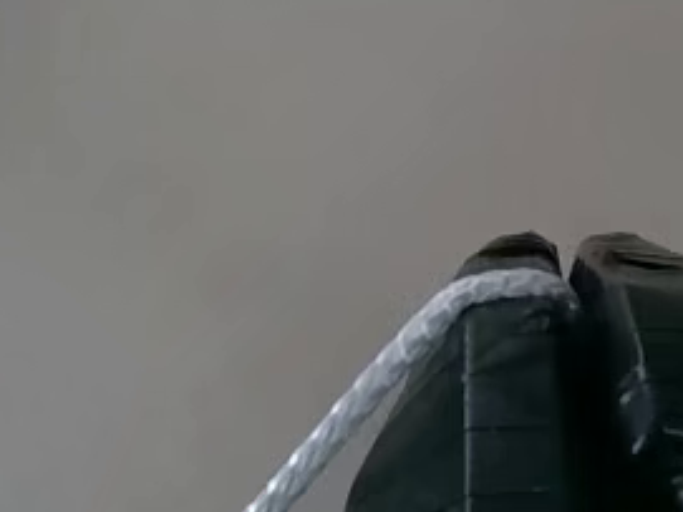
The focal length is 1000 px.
(1) Let me know whether pixel 601,321 is farther from the camera than 20 cm. True or false?
Solution: False
(2) Depth order question: does pixel 338,23 come after pixel 517,271 going away from the camera? True or false?
Solution: True
(3) Distance of pixel 598,326 relative to pixel 338,23? Measure in centimetres. Roughly is fine.
Solution: Approximately 13 cm
(4) How far does pixel 89,356 lie from the point of view of this shot? Measure in centimetres. Roughly is fine.
Solution: Approximately 19 cm
(5) Please estimate how far pixel 89,356 lies from pixel 517,271. Measure in centimetres. Roughly is fine.
Solution: Approximately 13 cm
(6) Which is closer: pixel 404,503, pixel 389,369?
Solution: Pixel 404,503
(7) distance from camera to pixel 598,326? Measure in centimetres. Roughly is fine.
Solution: Approximately 8 cm
(8) If I drew a straight line from pixel 389,369 to pixel 601,321, how long would it be? Measure in centimetres. Roughly is fine.
Solution: Approximately 2 cm
